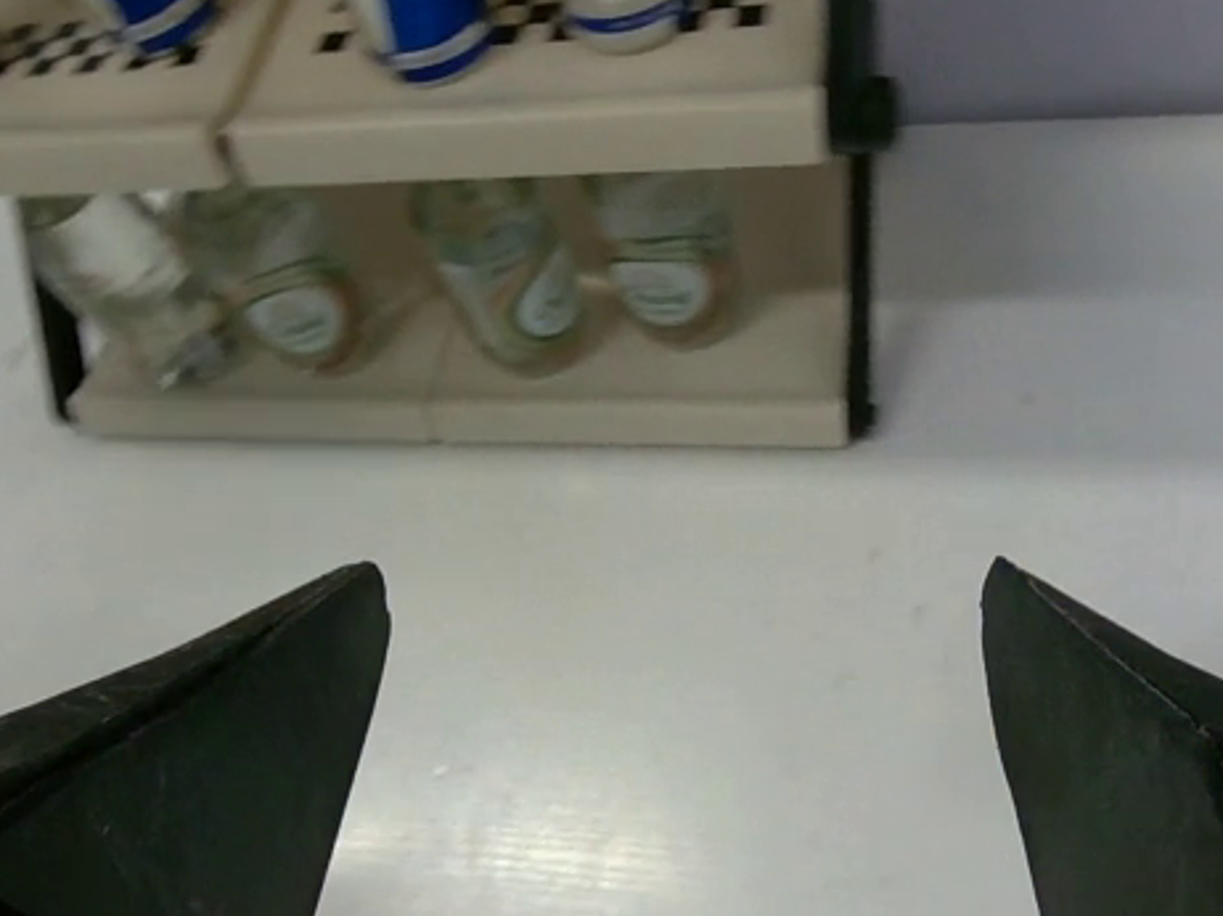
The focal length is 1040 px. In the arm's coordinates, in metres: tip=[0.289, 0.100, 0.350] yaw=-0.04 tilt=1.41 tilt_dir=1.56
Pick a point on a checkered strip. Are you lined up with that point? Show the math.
Checkered strip: at (737, 3)
Going straight down, the gripper lands at: (846, 908)
Offset right in the image ≈ -0.009 m
Offset up in the image ≈ 0.287 m
Image right, in the arm's axes = (cos(yaw), sin(yaw)) = (cos(-0.04), sin(-0.04)) = (0.999, -0.040)
Image up, in the arm's axes = (-sin(yaw), cos(yaw)) = (0.040, 0.999)
Move = offset right × image right + offset up × image up = -0.009 × (0.999, -0.040) + 0.287 × (0.040, 0.999) = (0.002, 0.287) m
Goal = tip + move = (0.289, 0.100) + (0.002, 0.287) = (0.291, 0.387) m
Distance to move = √(0.002² + 0.287²) = 0.287 m
Lined up (within 0.02 m)? 0.287 ≥ 0.02, so no
